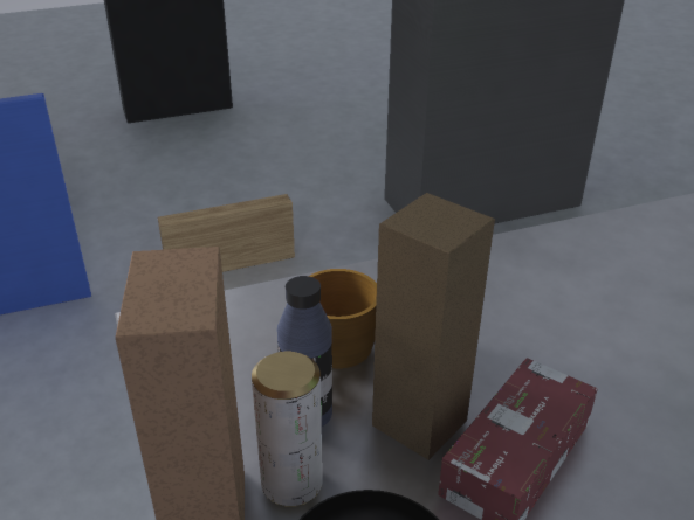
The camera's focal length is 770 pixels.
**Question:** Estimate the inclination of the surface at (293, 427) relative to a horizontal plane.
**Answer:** 90°.

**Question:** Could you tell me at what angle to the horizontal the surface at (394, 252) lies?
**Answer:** 90°.

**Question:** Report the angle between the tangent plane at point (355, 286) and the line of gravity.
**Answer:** 1°.

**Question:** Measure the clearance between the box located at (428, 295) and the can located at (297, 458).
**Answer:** 7 cm.

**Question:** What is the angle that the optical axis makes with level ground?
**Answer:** 34°.

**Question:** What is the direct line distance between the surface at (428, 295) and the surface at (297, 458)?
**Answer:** 17 cm.

